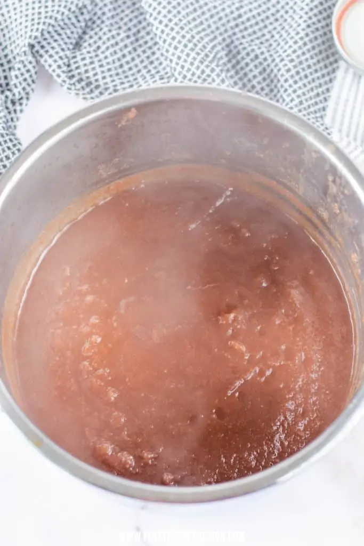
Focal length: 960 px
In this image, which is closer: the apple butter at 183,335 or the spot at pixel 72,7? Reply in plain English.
Going with the apple butter at 183,335.
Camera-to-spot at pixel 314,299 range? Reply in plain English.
Somewhere near 630 millimeters.
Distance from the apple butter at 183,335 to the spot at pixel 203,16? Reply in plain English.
Around 250 millimeters, point to point.
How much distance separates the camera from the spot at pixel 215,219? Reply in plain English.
Depth: 658 millimeters.
